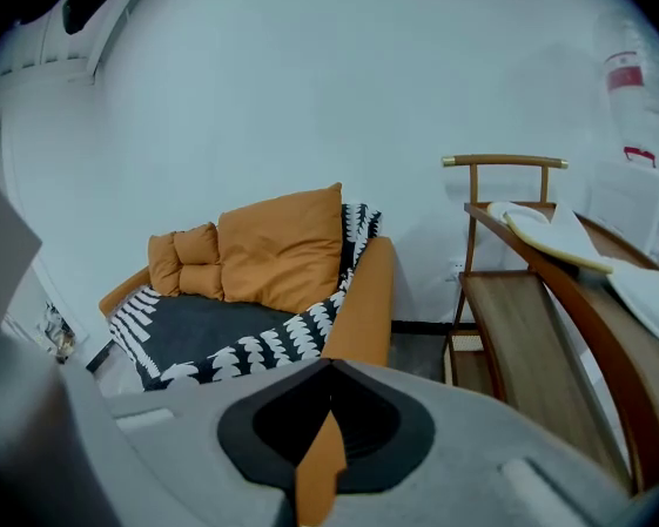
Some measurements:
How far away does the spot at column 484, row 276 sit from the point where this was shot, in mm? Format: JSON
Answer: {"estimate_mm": 438}
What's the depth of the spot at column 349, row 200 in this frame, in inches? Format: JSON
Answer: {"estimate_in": 22.7}
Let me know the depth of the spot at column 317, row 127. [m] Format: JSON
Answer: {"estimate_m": 0.486}
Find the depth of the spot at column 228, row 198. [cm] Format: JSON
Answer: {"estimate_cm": 70.3}
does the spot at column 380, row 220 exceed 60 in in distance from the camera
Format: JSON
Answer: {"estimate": false}
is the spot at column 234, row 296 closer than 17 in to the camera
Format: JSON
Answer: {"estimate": false}
